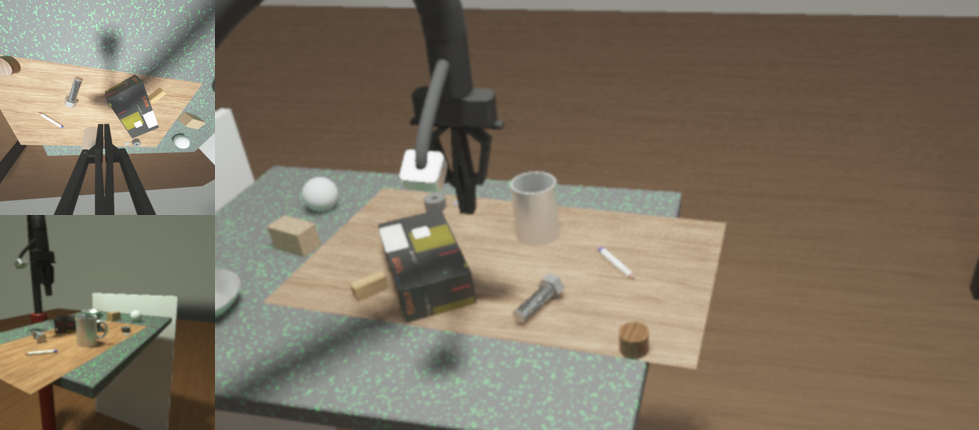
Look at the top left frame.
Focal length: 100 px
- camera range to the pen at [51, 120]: 0.320 m
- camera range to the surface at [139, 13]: 0.193 m
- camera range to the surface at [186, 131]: 0.427 m
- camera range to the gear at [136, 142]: 0.409 m
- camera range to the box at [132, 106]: 0.256 m
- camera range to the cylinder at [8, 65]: 0.202 m
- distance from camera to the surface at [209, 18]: 0.206 m
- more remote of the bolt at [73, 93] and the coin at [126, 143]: the coin
